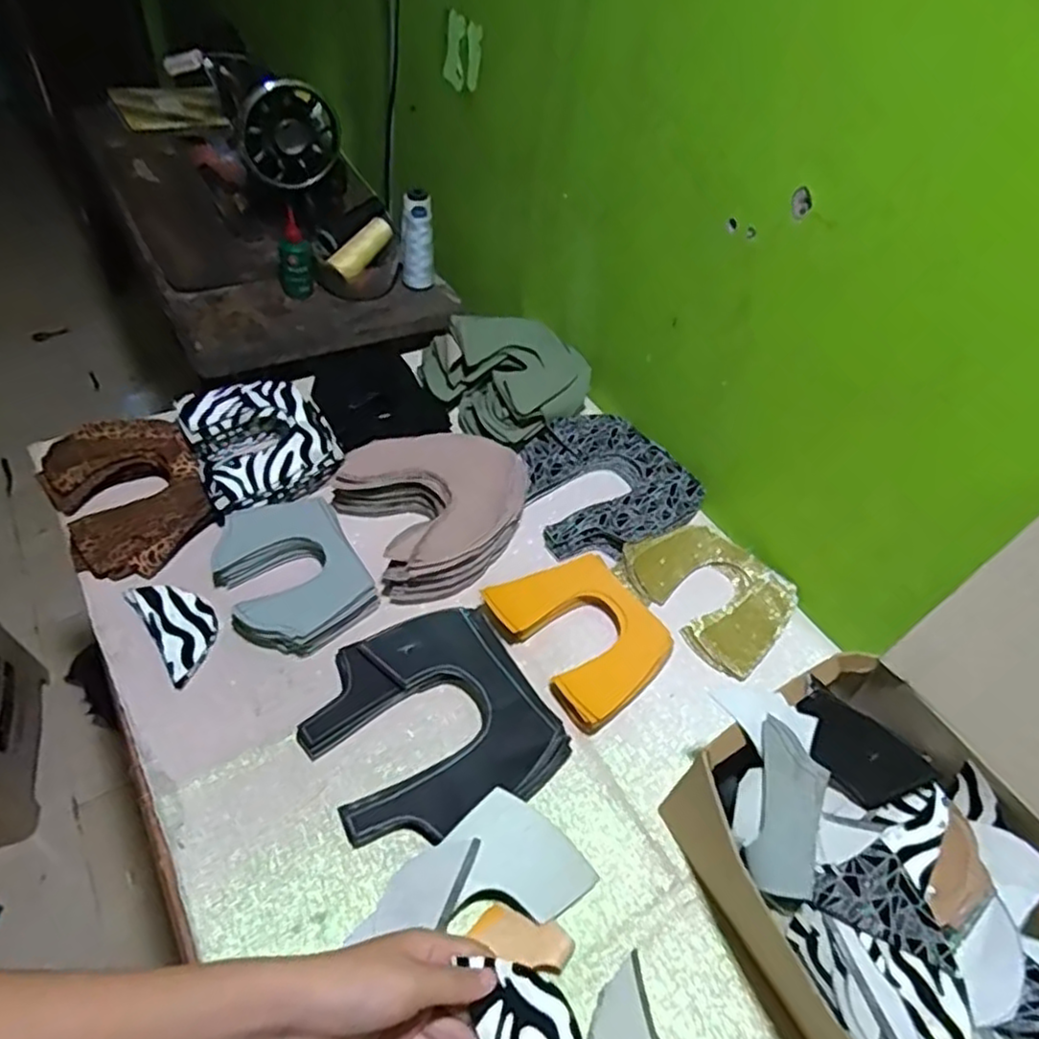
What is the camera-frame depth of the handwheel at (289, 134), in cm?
96.7
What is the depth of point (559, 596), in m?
0.65
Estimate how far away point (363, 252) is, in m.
0.99
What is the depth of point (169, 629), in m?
0.62
